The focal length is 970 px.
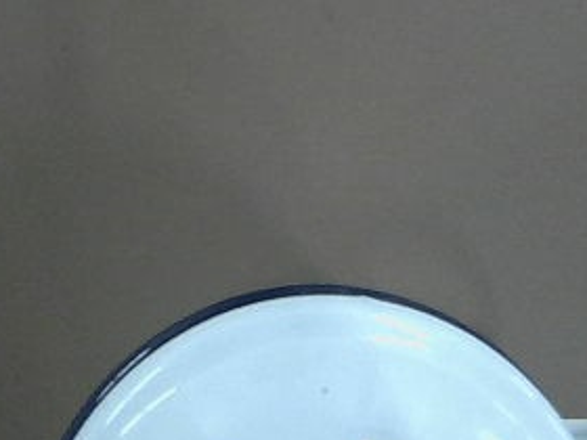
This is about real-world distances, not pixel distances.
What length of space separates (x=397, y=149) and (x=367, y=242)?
0.03m

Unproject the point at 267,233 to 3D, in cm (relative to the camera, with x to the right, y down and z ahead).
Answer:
(-0.9, 0.4, 32.0)

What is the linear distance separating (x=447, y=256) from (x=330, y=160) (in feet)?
0.16

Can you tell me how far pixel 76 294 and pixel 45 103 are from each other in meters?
0.06

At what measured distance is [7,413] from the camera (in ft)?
1.03

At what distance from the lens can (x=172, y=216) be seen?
0.32m

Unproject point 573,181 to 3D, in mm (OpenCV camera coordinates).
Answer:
(93, -13, 327)

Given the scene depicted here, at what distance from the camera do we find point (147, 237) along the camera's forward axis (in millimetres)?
317

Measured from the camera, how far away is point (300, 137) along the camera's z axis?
321mm

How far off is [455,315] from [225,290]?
7.6 cm

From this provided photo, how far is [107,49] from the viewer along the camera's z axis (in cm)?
31.7

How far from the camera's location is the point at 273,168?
320 millimetres

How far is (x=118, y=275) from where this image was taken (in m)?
0.32

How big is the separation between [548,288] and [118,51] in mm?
162

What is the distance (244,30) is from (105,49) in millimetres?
46

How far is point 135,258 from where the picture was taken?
1.039 ft

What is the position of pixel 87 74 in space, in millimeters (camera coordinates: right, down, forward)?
(-68, -48, 317)

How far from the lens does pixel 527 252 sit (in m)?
0.33
